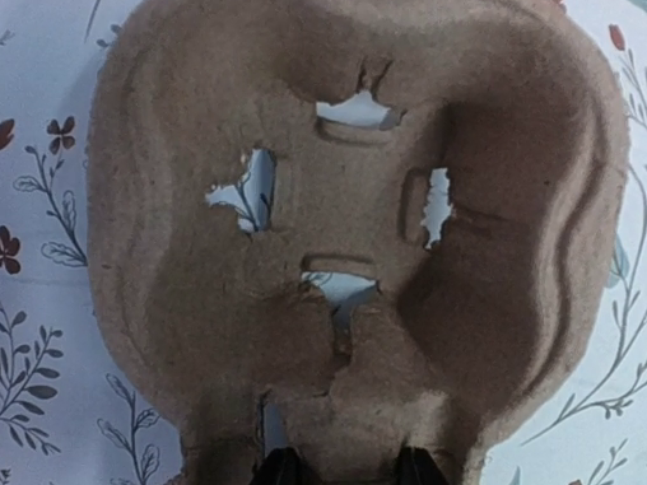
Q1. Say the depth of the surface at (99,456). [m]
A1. Around 0.131 metres

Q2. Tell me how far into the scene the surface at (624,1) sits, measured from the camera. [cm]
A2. Around 11.0 centimetres

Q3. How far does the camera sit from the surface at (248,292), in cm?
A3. Around 11.3 centimetres

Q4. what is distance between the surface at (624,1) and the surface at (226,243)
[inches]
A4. Around 6.1 inches

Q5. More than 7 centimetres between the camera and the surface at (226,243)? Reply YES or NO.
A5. YES

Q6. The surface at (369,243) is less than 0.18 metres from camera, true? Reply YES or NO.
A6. YES

